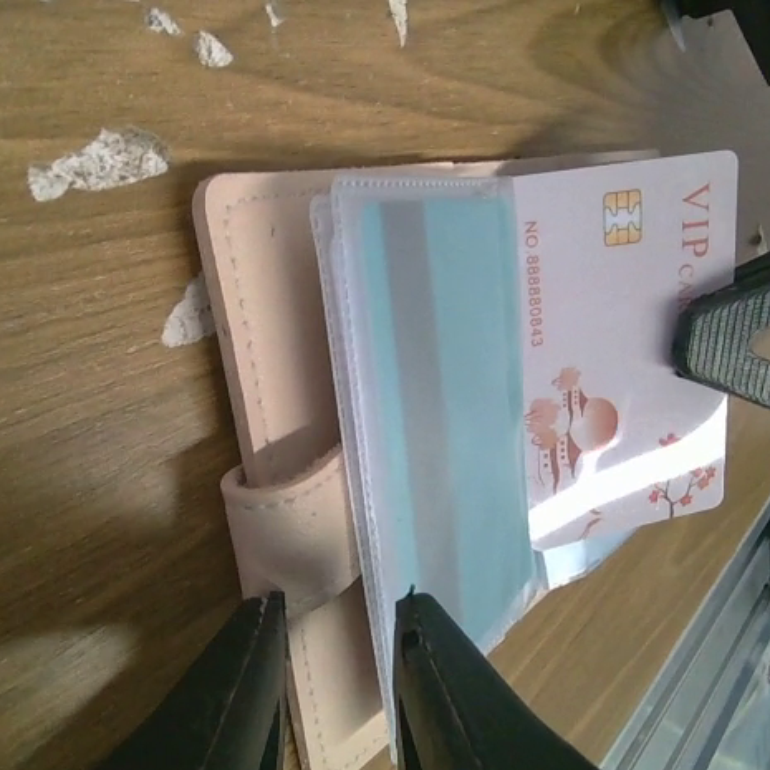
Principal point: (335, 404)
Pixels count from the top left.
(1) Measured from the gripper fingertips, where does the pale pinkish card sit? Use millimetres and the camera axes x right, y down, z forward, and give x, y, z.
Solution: (62, -70, 46)
